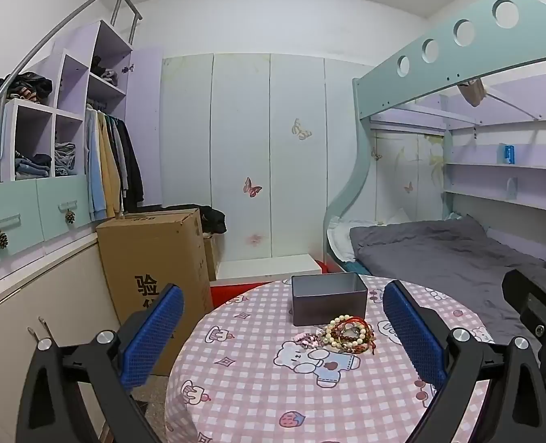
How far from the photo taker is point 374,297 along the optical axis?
1.696 ft

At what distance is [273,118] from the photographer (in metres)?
1.57

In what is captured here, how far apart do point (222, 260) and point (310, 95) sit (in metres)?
1.29

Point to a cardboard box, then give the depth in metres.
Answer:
(156,262), 0.942 metres

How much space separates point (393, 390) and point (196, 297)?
2.929 ft

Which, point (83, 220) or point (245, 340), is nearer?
point (245, 340)

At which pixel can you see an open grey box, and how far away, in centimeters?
[329, 297], 43.1 centimeters

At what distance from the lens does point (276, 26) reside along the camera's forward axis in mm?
1447

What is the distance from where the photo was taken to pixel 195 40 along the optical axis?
139.7 cm

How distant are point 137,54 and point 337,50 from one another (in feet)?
4.86

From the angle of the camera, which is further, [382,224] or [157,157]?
[382,224]

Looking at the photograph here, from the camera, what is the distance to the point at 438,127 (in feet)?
5.45

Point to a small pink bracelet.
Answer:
[306, 338]

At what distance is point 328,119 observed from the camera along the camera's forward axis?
1609 millimetres

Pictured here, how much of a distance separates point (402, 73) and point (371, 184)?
34.02 inches

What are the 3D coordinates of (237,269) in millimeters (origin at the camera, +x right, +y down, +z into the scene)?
(-224, 303, 1562)

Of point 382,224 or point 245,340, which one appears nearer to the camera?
point 245,340

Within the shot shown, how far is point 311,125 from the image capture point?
5.264 feet

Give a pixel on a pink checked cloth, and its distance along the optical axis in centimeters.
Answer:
(282,408), 25.3 centimeters

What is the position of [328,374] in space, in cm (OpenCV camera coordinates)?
(7.8, 22.5, 31.1)

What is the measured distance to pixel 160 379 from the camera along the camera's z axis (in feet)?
3.30
